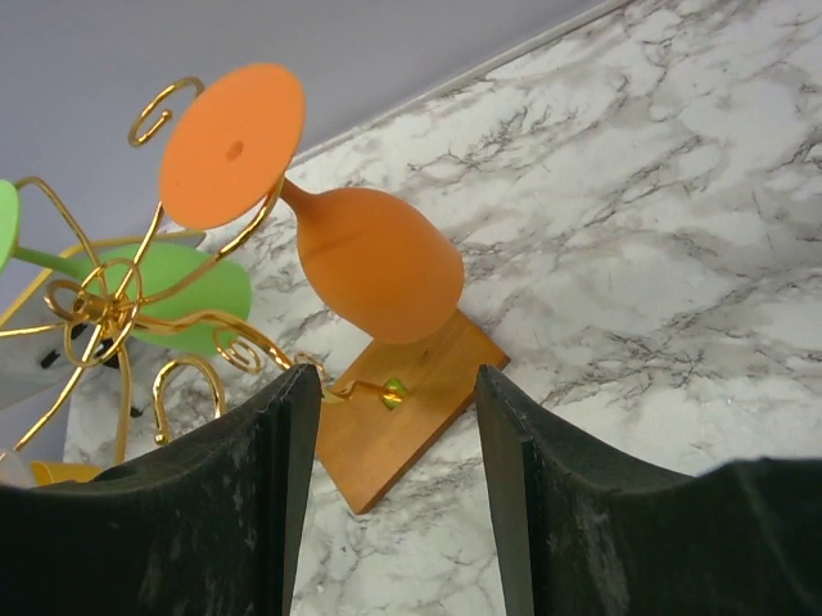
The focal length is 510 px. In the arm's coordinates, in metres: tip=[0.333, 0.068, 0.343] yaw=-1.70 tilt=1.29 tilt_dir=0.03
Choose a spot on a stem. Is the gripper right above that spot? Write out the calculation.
Stem: pixel (30, 256)
Going straight down, the gripper lands at: (594, 462)
Gap right in the picture: about -0.254 m
Gap up in the picture: about 0.106 m
Picture right, in the arm's axes = (cos(yaw), sin(yaw)) = (cos(-1.70), sin(-1.70)) = (-0.129, -0.992)
Picture up, in the arm's axes = (-sin(yaw), cos(yaw)) = (0.992, -0.129)
Move = gap right * picture right + gap up * picture up = -0.254 * (-0.129, -0.992) + 0.106 * (0.992, -0.129) = (0.138, 0.238) m
Goal = tip + move = (0.333, 0.068) + (0.138, 0.238) = (0.471, 0.306) m
Distance to move = sqrt(0.138^2 + 0.238^2) = 0.275 m
Lined up (within 0.02 m)? 0.275 >= 0.02, so no
